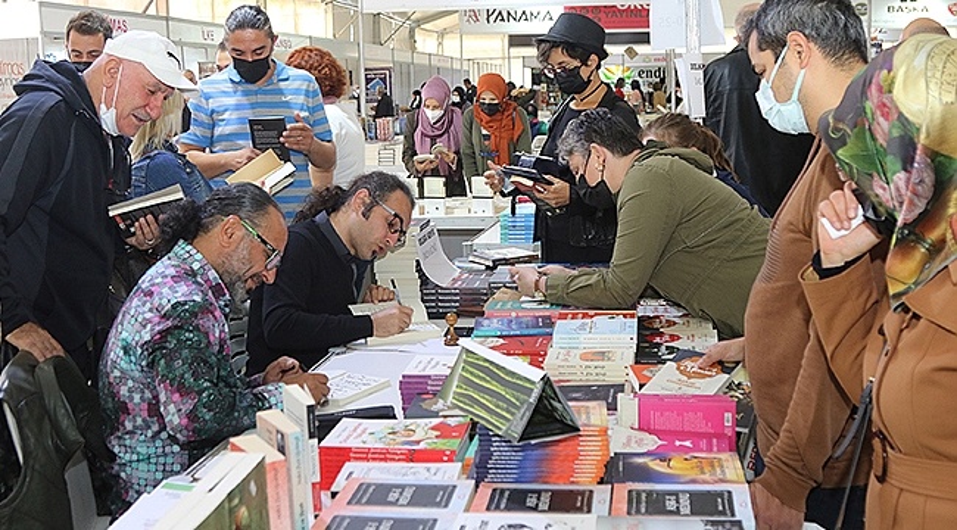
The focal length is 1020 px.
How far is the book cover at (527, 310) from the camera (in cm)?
321.3
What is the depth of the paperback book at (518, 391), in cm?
179.0
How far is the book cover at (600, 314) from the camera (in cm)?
299.8
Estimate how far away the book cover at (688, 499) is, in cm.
156.0
